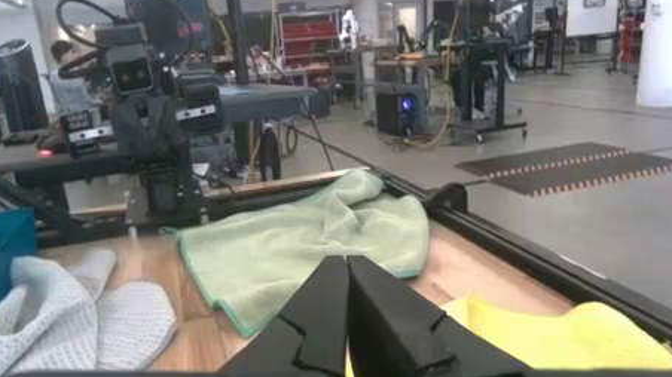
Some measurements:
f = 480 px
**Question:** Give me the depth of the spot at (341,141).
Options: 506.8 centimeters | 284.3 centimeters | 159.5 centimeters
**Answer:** 506.8 centimeters

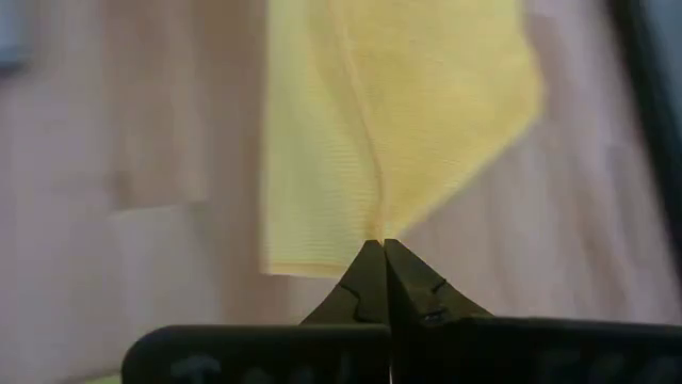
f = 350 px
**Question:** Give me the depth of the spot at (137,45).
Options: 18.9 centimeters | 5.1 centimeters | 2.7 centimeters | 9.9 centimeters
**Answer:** 18.9 centimeters

